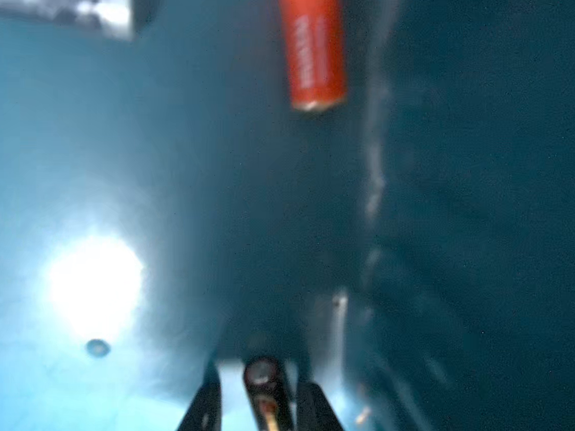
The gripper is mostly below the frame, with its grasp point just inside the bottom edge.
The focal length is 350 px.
The sideways correction needed to align the end effector with the small dark battery near (265, 386) is 1 mm to the right.
